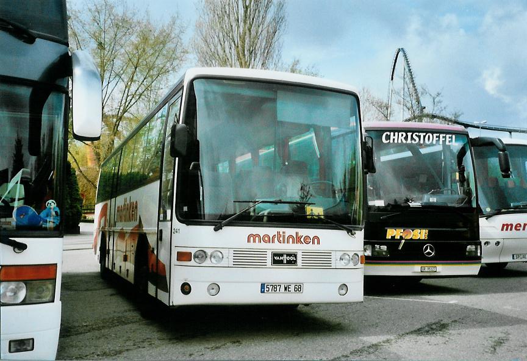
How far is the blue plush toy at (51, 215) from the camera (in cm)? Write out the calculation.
Edge pixels: (50, 199), (49, 228)
Physical span ≈ 22.3 cm
Span in pixels = √((50 - 49)² + (228 - 199)²) = 29 px
Focal length ≈ 630 px
Distance from the camera = focal length · physical span / span in pixels = 630 · 22.3 / 29 = 484.4 cm
